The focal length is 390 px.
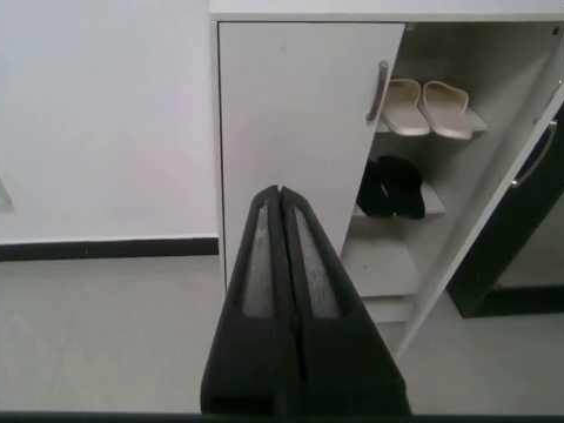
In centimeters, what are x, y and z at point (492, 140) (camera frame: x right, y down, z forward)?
(36.3, -12.3, 70.4)

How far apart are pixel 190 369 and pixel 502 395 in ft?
2.442

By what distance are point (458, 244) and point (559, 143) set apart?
253 millimetres

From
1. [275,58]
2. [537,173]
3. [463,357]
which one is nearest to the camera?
[275,58]

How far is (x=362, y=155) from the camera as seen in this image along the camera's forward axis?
633 millimetres

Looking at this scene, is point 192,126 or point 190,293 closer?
point 192,126

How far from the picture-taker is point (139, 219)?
101.2cm

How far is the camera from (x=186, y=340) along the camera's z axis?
94.6cm

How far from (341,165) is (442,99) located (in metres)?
0.244

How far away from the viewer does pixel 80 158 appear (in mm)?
861

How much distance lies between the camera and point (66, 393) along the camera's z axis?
82.8cm

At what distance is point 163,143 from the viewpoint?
86.8 centimetres

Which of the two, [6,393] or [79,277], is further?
[79,277]

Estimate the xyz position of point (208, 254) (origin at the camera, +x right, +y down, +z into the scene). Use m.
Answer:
(-0.220, 0.128, 1.129)

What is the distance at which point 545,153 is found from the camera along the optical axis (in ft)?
2.570

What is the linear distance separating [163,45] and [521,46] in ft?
1.994

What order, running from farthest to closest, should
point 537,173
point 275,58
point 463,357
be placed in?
point 463,357 → point 537,173 → point 275,58

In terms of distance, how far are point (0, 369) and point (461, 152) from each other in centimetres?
113.1

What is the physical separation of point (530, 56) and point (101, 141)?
81.7cm

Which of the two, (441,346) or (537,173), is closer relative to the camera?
(537,173)

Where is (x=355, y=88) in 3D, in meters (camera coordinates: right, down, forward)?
(0.100, -0.171, 0.551)

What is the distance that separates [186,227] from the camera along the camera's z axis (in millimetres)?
1061

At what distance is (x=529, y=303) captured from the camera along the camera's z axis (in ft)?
3.639
